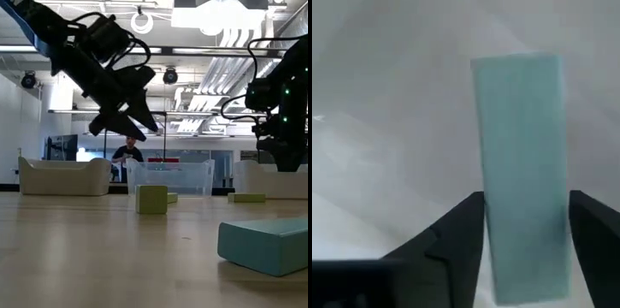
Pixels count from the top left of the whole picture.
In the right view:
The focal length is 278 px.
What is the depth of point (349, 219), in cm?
14.3
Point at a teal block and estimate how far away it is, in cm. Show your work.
Pixel: (519, 128)
Edge pixels: (483, 182), (565, 174)
Apparent size = √((565 − 483)² + (182 − 174)²) = 82 px
Real size ≈ 2.9 cm
Distance from the camera = focal length × real size / apparent size = 278 × 2.9 / 82 = 9.8 cm
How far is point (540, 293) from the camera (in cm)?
10.2
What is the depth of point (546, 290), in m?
0.102
